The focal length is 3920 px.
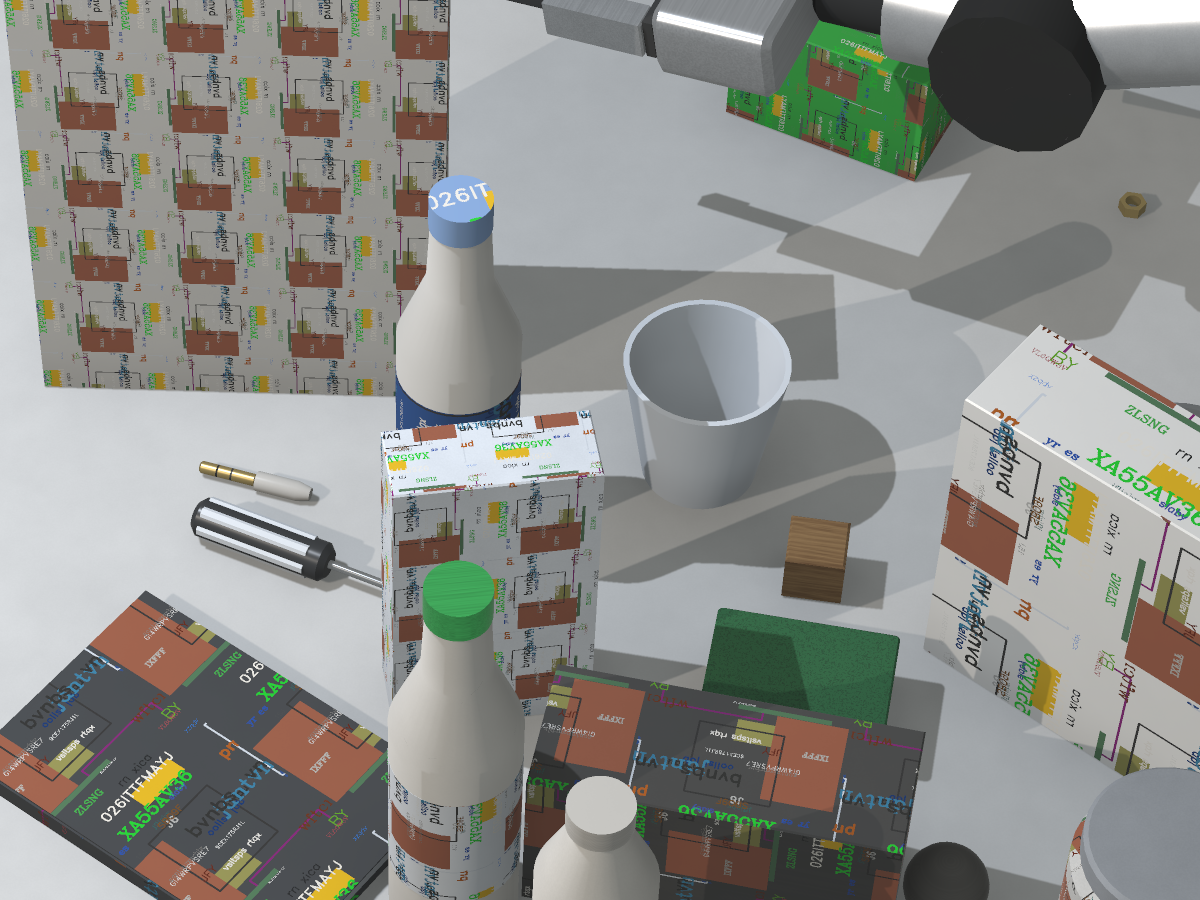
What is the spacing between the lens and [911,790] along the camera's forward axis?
175.2cm

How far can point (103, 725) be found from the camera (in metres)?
1.86

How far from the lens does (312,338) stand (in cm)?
197.8

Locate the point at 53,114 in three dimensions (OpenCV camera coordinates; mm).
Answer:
(-259, -159, 1857)

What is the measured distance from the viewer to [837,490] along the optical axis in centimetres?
198.3

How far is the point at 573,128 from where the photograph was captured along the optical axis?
84.36 inches

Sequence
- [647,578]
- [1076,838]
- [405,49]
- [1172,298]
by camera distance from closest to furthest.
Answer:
[1076,838]
[405,49]
[647,578]
[1172,298]

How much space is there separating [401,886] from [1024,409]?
0.36 metres

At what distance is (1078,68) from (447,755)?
0.44m

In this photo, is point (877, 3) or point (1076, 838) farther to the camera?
point (877, 3)

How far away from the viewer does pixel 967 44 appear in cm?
184.1

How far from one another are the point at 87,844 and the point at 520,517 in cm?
25.8

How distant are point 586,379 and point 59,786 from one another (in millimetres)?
367

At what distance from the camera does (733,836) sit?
174.7 cm

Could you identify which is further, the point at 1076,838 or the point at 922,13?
the point at 922,13

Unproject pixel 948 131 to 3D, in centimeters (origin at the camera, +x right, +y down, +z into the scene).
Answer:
(19.1, -17.5, 215.2)

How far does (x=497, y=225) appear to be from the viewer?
6.868 feet
